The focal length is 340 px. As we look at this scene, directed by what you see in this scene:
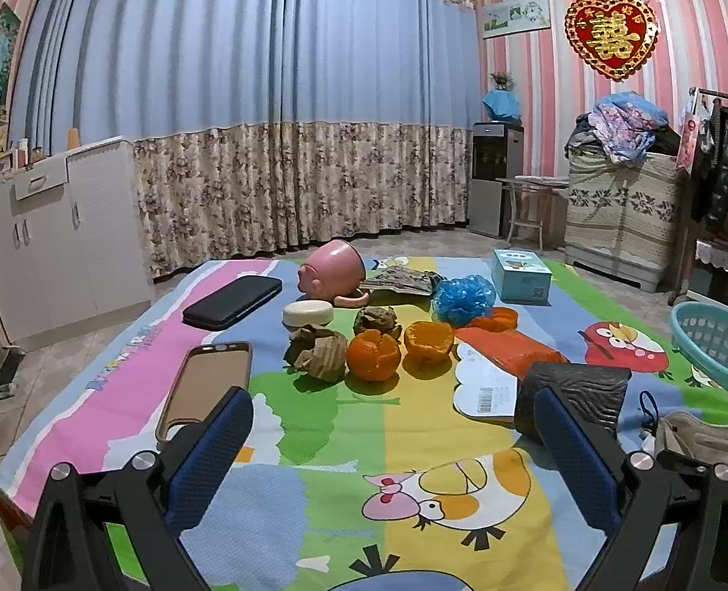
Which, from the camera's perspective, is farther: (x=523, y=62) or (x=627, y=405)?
(x=523, y=62)

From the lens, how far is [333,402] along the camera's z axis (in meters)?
0.279

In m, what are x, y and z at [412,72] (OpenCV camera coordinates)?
(0.378, -1.905, 2.477)

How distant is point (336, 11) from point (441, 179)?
1.765m

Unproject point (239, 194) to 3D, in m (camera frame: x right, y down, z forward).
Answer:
(-0.871, -0.688, 2.206)

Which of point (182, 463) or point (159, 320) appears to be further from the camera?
point (159, 320)

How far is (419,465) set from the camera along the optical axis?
0.210m

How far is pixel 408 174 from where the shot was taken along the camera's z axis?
2.806 metres

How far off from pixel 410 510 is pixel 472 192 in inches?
124.50

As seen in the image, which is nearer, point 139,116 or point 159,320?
point 159,320

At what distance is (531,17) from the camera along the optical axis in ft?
6.704

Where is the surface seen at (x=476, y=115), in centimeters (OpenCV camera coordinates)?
(106.6, -176.0, 289.7)

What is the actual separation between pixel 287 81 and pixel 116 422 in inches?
97.14

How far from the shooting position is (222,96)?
74.44 inches

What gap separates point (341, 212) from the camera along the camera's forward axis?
2.669 m

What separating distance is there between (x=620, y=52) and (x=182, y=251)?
355.5cm

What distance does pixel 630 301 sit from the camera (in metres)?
1.511

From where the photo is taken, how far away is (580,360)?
30.3 centimetres

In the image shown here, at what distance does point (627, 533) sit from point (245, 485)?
202 millimetres

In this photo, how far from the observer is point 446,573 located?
126 millimetres

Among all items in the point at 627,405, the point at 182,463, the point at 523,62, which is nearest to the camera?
the point at 182,463

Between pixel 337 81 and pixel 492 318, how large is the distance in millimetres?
2513

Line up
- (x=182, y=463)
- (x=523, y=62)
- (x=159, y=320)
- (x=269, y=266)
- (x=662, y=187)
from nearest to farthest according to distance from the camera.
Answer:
1. (x=182, y=463)
2. (x=159, y=320)
3. (x=269, y=266)
4. (x=662, y=187)
5. (x=523, y=62)
